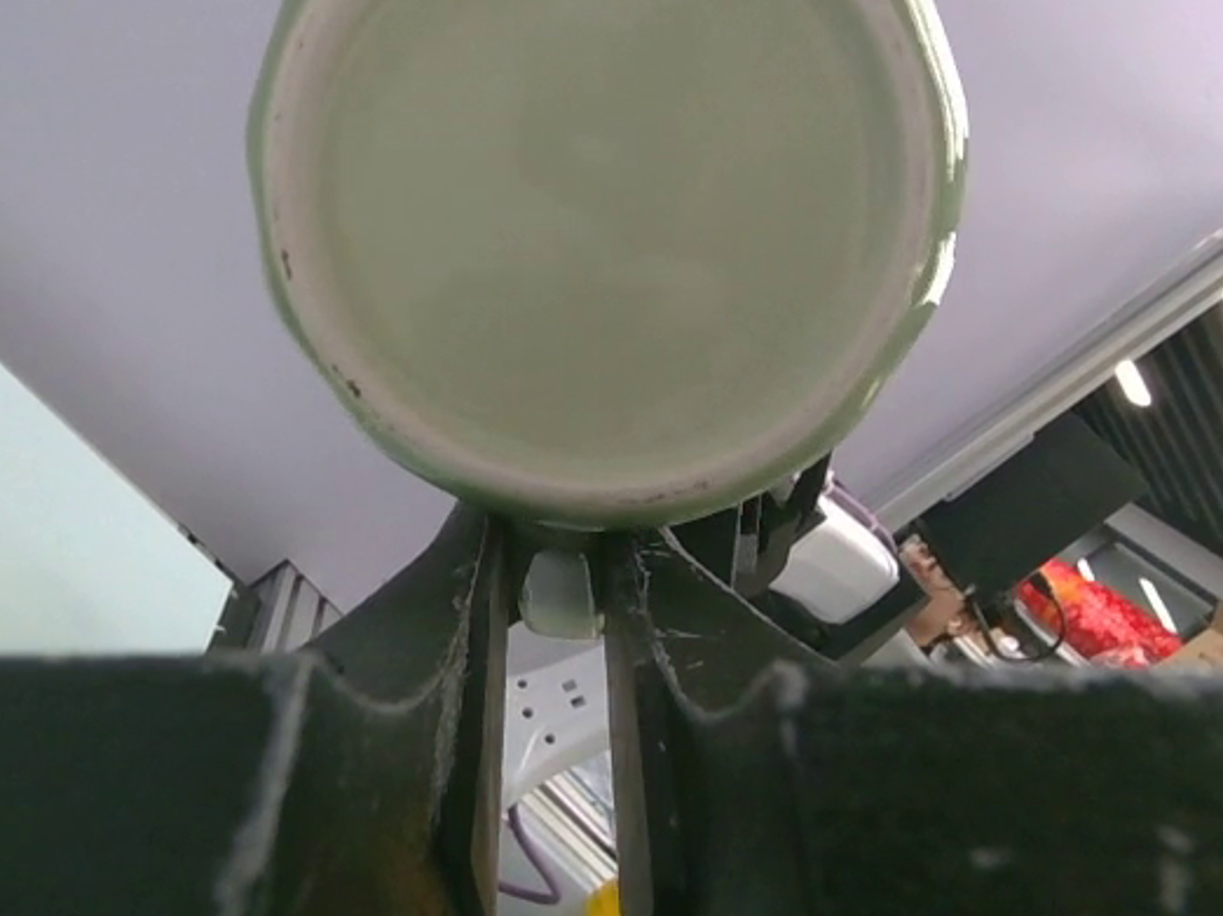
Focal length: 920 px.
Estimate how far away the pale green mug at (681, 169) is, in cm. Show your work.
Physical size ~ 8.0 cm
Opposite edges: (251, 169), (961, 169)
Size in the image = 961 - 251 = 710 px
Depth = focal length * physical size / size in the image = 920 * 8.0 / 710 = 10.4 cm
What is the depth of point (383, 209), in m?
0.11
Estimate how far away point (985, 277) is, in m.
0.81
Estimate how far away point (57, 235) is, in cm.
67.4
